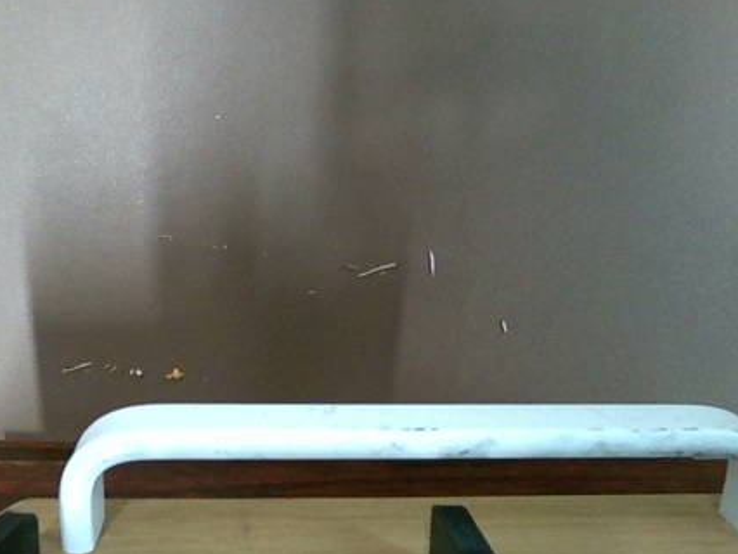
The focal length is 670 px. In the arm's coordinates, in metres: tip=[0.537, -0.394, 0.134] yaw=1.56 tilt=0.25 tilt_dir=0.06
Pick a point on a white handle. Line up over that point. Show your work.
White handle: at (151, 431)
Spot straight below the gripper: (231, 520)
Error right in the image ≈ -0.017 m
Error up in the image ≈ 0.028 m
Image right, in the arm's axes = (cos(yaw), sin(yaw)) = (cos(1.56), sin(1.56)) = (0.011, 1.000)
Image up, in the arm's axes = (-sin(yaw), cos(yaw)) = (-1.000, 0.011)
Move = error right * image right + error up * image up = -0.017 * (0.011, 1.000) + 0.028 * (-1.000, 0.011) = (-0.028, -0.017) m
Goal = tip + move = (0.537, -0.394) + (-0.028, -0.017) = (0.509, -0.411) m
Distance to move = sqrt((-0.028)^2 + (-0.017)^2) = 0.033 m
Lined up before moving (within 0.02 m)? 0.033 >= 0.02, so no
